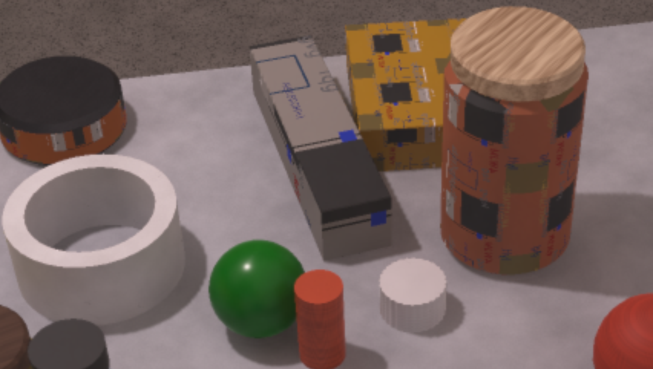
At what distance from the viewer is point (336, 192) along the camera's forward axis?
0.827m

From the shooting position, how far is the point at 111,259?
780 millimetres

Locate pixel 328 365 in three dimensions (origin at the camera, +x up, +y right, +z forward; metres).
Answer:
(-0.103, 0.001, 0.770)

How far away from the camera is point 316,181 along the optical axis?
83.5cm

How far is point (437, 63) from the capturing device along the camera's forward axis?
0.934 metres

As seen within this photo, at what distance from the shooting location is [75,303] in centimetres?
79.6

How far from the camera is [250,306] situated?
75.8 centimetres

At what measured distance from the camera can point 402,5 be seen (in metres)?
2.494

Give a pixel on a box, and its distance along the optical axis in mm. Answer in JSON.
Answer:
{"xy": [399, 89], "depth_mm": 912}

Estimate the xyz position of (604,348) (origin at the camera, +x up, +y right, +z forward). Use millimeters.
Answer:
(-88, 149, 715)

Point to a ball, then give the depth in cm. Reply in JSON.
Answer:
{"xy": [255, 288], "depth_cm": 75.7}

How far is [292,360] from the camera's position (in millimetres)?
780
